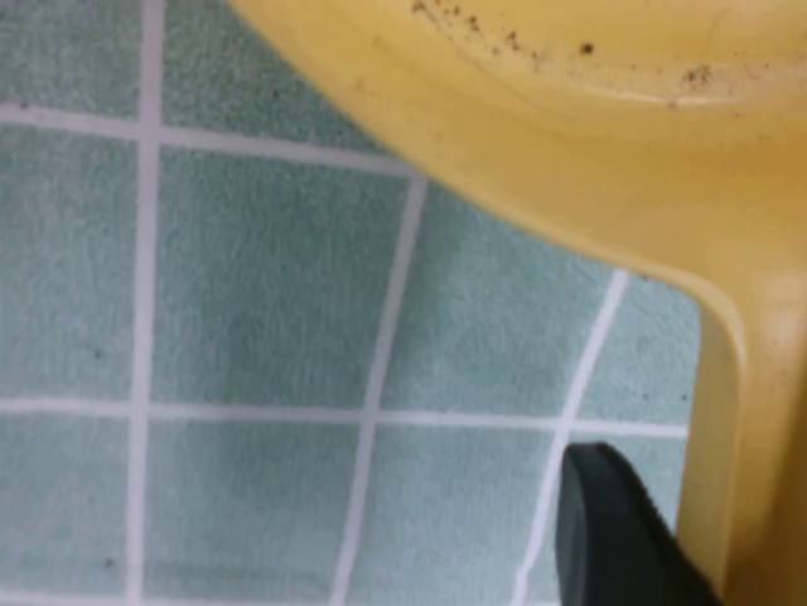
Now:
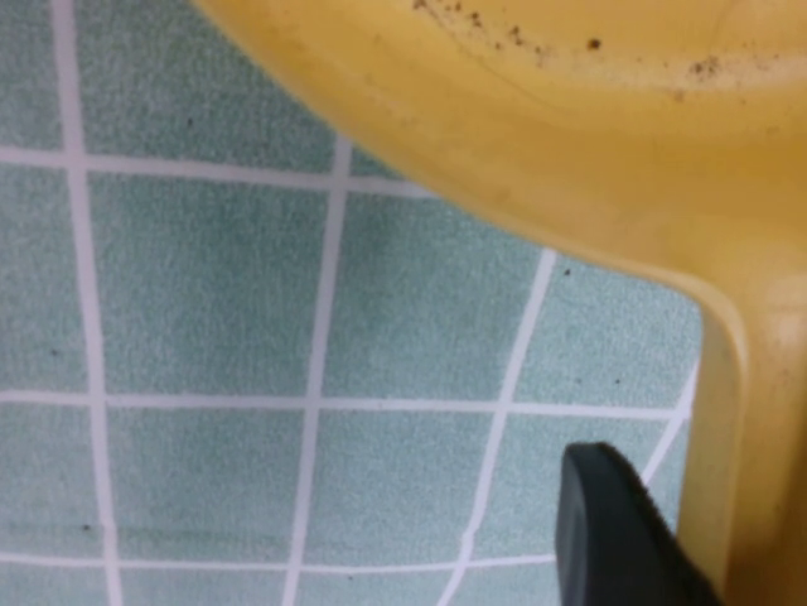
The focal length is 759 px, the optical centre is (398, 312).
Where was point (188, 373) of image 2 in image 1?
[241, 382]
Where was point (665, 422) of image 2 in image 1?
hidden
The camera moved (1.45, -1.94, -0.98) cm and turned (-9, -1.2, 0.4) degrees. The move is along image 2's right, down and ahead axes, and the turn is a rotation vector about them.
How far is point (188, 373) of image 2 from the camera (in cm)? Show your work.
Same point in image 1: (241, 382)
Lens distortion: small
With the camera's turn undone = (241, 382) rotated by (9, 1.2, -0.4) degrees = (258, 263)
Parallax in y = 263 - 373 = -110 px
Pixels from centre = 263 - 312 = -49 px
Depth = (focal length * move down - pixels from centre * move ahead) / parallax = (759 * (-1.94) - (-49) * (-0.98)) / (-110) = (-1472.46 - 48.02) / (-110) = -1520.48 / (-110) = 13.8 cm
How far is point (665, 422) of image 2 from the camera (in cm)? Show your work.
Same point in image 1: hidden, so can't triangulate
Depth by eye: about 16.4 cm
